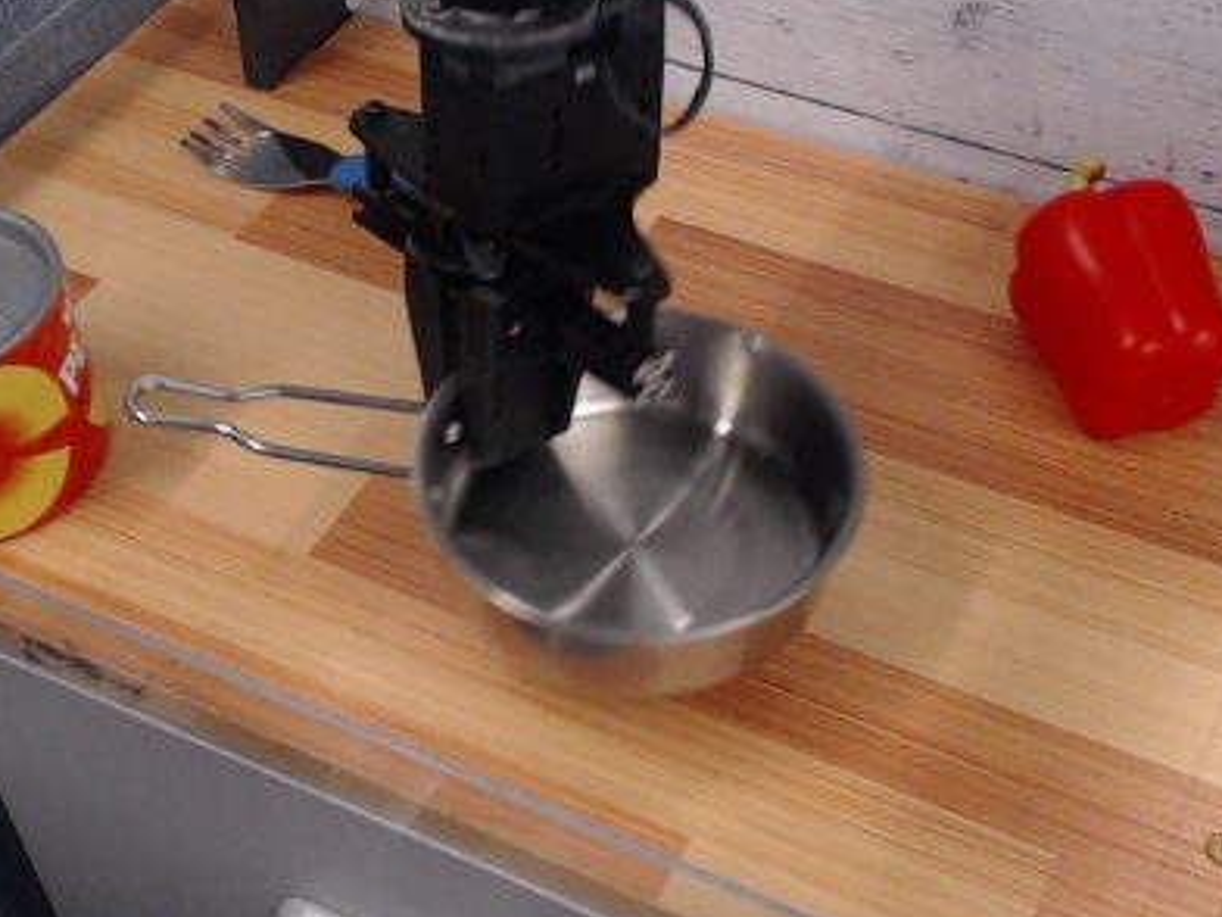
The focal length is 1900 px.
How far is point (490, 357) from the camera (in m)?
0.41
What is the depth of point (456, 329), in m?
0.43
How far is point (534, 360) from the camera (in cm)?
41.3
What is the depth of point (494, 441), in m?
0.43
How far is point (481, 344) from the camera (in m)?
0.41
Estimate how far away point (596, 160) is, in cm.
40.6
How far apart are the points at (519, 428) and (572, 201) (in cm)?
5.8
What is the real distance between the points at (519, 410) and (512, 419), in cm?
1.1
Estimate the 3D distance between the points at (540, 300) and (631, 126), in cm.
4.3
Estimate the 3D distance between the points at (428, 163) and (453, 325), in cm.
4.1
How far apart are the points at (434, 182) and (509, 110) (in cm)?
3.3
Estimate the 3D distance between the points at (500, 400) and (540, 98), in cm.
6.9
